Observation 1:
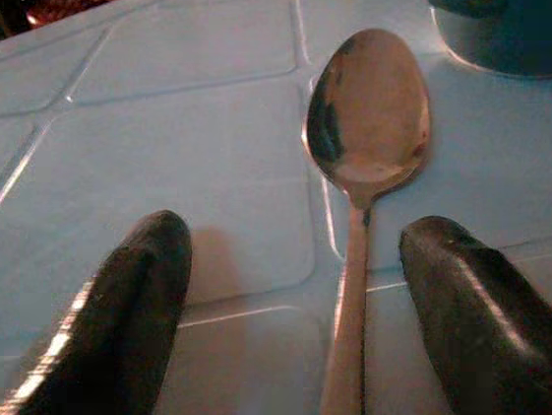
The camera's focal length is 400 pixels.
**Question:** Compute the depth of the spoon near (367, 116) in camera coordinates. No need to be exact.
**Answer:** 131 millimetres

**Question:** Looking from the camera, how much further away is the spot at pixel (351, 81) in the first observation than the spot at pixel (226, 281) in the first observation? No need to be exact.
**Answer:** 29 millimetres

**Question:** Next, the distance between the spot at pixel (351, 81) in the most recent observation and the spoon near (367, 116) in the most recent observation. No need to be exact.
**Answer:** 14 millimetres

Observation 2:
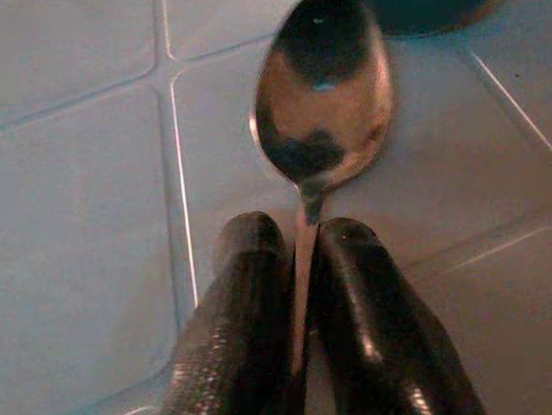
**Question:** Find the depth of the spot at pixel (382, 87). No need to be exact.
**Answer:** 122 millimetres

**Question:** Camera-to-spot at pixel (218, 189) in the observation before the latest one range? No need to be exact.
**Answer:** 135 millimetres

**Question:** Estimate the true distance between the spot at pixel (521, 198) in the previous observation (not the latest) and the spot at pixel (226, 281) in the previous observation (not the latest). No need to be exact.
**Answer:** 90 millimetres

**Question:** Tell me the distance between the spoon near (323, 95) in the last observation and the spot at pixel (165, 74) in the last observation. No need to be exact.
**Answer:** 64 millimetres

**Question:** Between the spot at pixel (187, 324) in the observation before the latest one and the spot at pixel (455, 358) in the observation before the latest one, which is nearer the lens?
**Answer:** the spot at pixel (455, 358) in the observation before the latest one

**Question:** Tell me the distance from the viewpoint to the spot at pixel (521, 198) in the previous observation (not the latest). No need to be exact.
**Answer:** 118 millimetres

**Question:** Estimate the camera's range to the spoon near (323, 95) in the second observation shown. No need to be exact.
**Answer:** 121 millimetres

